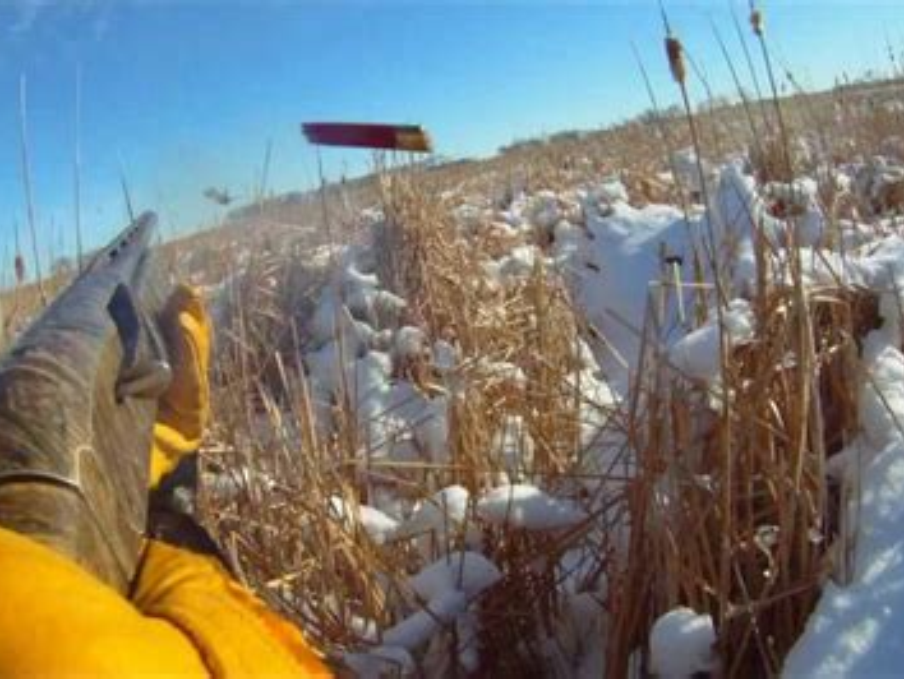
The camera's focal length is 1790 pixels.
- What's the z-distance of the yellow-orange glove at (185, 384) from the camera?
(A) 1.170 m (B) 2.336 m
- A
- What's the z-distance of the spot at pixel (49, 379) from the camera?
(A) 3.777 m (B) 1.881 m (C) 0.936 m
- C
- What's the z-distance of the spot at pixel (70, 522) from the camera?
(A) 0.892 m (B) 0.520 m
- A
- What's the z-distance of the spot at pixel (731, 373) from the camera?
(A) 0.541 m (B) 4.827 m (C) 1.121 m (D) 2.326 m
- C
